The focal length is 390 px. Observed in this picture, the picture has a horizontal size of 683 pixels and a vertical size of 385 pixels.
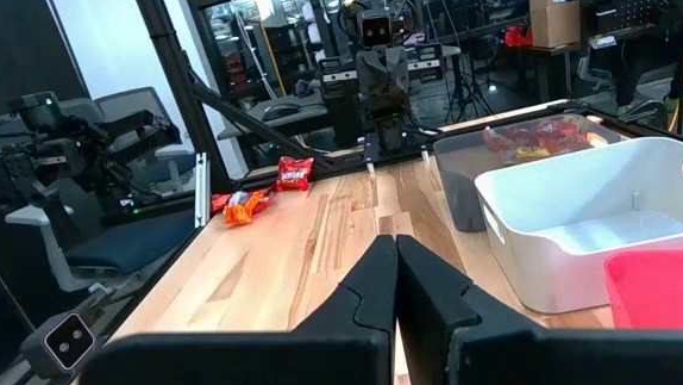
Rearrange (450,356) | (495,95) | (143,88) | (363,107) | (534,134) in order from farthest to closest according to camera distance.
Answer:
(495,95)
(143,88)
(363,107)
(534,134)
(450,356)

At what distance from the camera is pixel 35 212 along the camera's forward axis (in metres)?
1.402

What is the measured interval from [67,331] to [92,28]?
314.9cm

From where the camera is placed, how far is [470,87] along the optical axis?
349.2cm

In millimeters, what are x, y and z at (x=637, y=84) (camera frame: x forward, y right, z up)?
(2680, 2160, 791)

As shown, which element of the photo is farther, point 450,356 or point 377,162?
point 377,162

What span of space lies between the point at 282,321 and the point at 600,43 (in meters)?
2.398

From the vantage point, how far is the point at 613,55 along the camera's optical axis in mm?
2729

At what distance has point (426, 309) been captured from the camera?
0.238 ft

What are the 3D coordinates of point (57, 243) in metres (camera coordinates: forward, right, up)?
(1.543, -1.092, -0.197)

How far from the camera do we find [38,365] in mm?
390

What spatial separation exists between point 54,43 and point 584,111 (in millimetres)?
2638

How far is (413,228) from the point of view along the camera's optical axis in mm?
503

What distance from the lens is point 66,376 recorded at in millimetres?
396

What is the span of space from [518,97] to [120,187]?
11.285 feet

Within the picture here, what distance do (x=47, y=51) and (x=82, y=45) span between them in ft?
2.343

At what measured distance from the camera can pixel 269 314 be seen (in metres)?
0.416

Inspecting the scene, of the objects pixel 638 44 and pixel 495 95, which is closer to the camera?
pixel 638 44

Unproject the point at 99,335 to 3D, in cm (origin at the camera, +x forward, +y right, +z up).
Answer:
(45.3, -27.4, -16.2)

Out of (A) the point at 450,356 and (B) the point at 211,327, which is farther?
(B) the point at 211,327

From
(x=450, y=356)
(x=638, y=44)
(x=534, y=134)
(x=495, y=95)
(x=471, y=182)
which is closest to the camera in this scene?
(x=450, y=356)

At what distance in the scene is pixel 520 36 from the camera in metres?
2.568

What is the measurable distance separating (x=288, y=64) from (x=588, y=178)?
10.668ft
